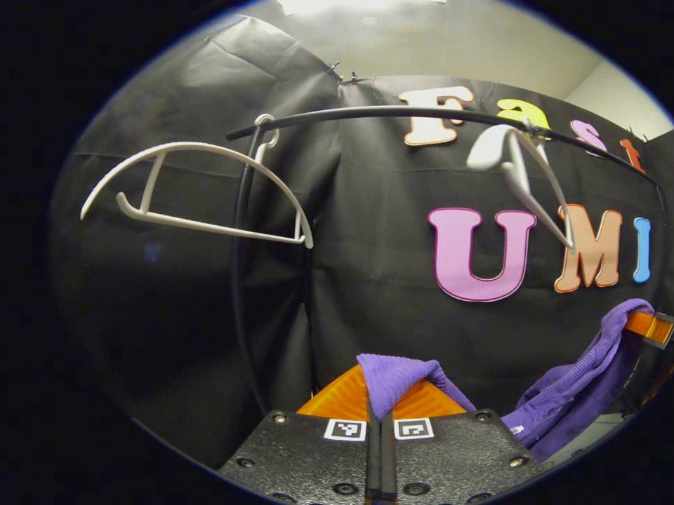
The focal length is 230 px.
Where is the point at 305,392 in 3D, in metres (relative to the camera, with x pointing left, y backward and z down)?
(0.120, -0.561, 0.480)

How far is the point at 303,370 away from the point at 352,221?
0.526 m

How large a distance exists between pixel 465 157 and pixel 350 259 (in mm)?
503

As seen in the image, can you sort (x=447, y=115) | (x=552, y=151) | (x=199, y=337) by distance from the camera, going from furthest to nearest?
(x=552, y=151)
(x=199, y=337)
(x=447, y=115)

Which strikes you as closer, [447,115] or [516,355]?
[447,115]

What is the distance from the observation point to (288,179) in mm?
521

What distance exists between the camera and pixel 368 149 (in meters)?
0.662

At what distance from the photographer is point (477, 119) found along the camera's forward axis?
7.35 inches

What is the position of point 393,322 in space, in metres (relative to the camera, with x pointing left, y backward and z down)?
(-0.152, -0.583, 0.222)

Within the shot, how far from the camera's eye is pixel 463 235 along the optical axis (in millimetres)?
541

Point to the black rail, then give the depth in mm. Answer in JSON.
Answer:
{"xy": [380, 112], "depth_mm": 211}

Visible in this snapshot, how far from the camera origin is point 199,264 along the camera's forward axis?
343 millimetres

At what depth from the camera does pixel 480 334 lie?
0.499 meters

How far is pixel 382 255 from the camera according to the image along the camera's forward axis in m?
0.616

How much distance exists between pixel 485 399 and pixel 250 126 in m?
0.978

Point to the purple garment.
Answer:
(397, 369)

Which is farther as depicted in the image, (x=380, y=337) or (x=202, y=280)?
(x=380, y=337)

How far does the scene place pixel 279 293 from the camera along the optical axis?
0.548m

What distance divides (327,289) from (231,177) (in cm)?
42.2
